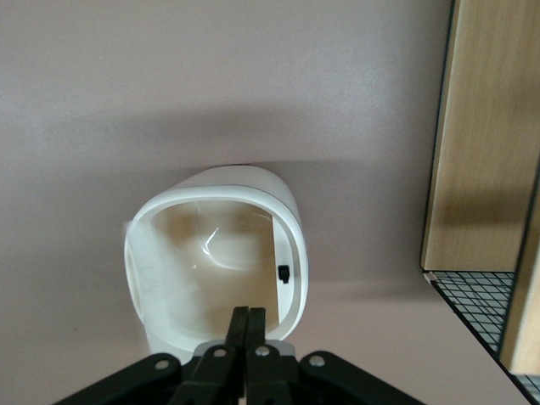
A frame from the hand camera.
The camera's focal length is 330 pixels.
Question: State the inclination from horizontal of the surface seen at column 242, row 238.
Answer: 1 degree

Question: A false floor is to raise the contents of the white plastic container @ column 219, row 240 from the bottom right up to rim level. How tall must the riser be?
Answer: 0.136 m

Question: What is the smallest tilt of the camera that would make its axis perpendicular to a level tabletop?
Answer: 16 degrees

